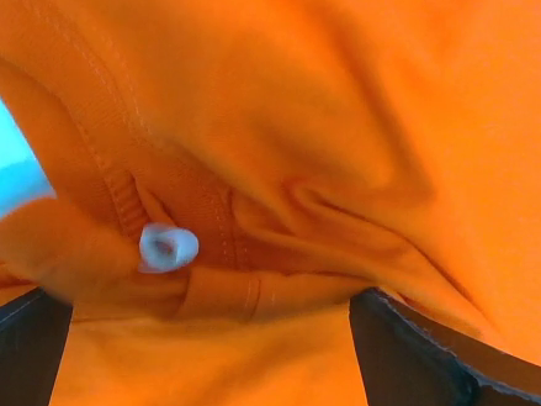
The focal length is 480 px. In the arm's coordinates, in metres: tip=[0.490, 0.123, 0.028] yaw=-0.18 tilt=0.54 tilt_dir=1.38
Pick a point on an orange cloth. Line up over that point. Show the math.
Orange cloth: at (365, 99)
Where the gripper would land: (208, 290)
Offset right in the picture ~ 0.043 m
Offset up in the picture ~ 0.058 m
Picture right, in the arm's axes = (cos(yaw), sin(yaw)) = (cos(-0.18), sin(-0.18)) = (0.984, -0.179)
Picture up, in the arm's axes = (-sin(yaw), cos(yaw)) = (0.179, 0.984)
Move = offset right * picture right + offset up * picture up = 0.043 * (0.984, -0.179) + 0.058 * (0.179, 0.984) = (0.053, 0.049) m
Goal = tip + move = (0.490, 0.123) + (0.053, 0.049) = (0.543, 0.172) m
Distance to move = sqrt(0.053**2 + 0.049**2) = 0.072 m
Lined up before the move (within 0.02 m)? 0.072 >= 0.02, so no
